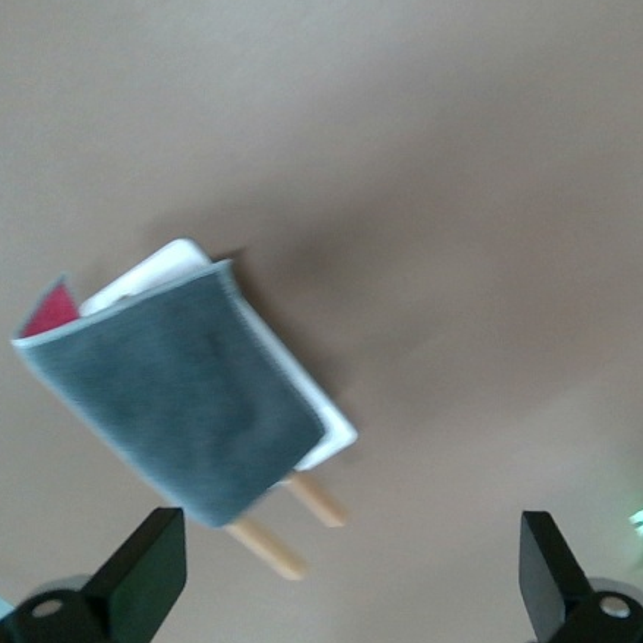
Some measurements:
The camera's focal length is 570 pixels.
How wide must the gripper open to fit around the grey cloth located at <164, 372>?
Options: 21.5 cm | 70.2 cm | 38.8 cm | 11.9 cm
11.9 cm
